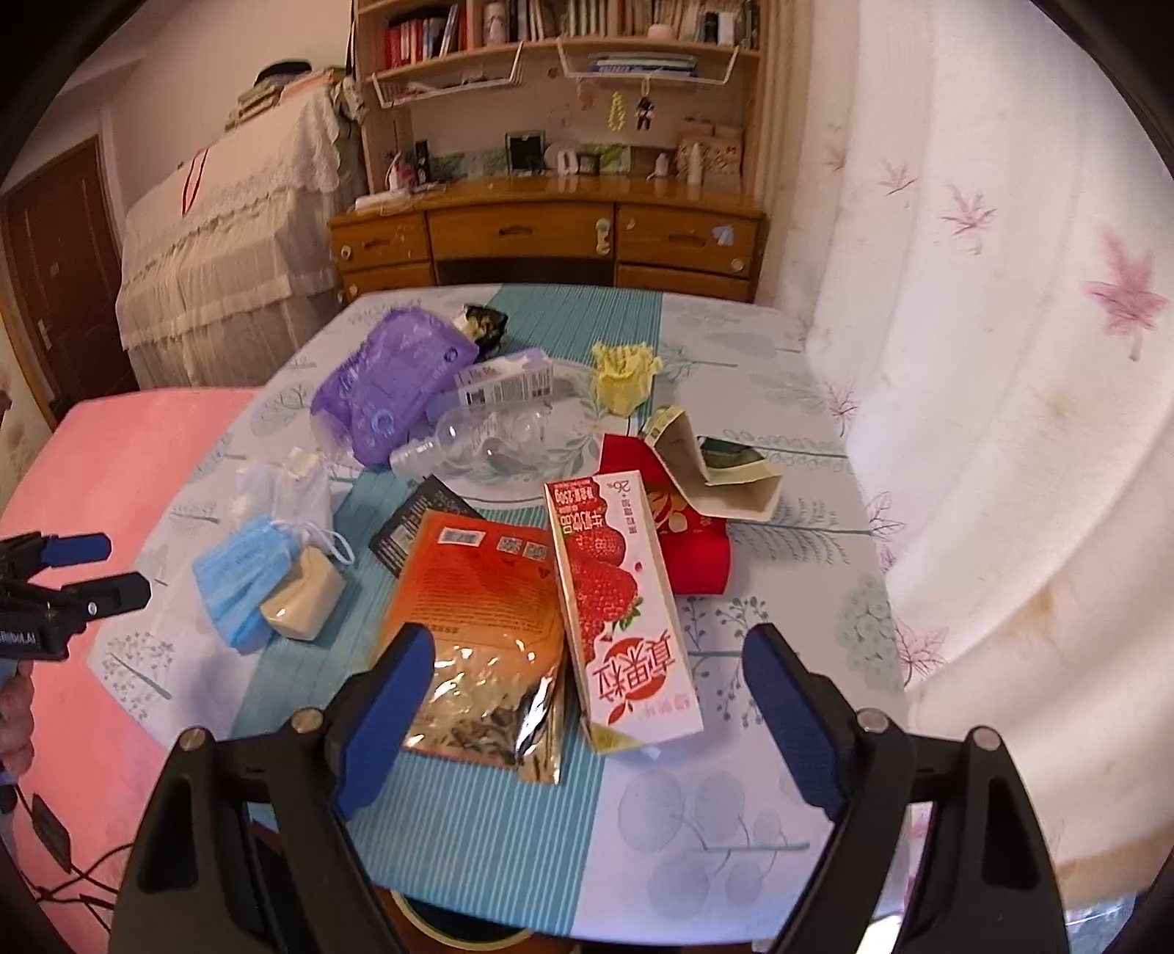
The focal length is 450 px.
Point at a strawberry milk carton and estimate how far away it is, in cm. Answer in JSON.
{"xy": [633, 680], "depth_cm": 19.0}
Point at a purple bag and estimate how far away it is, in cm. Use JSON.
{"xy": [413, 352], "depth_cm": 32.7}
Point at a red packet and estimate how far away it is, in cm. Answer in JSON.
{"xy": [695, 544], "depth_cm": 26.0}
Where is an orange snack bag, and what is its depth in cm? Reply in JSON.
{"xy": [478, 581], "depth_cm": 24.6}
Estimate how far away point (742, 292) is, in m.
0.97
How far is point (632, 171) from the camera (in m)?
1.17
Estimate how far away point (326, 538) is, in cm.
26.7
